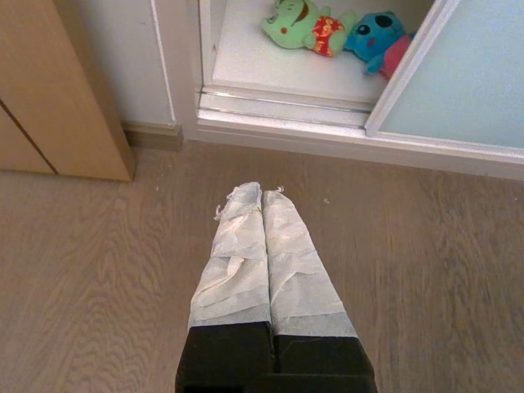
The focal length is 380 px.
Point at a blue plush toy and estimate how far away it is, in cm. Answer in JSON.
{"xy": [377, 31], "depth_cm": 80.1}
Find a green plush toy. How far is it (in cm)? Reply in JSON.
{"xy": [300, 26], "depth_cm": 82.0}
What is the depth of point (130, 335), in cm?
70.6
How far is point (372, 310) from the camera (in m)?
0.732
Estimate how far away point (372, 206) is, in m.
0.822
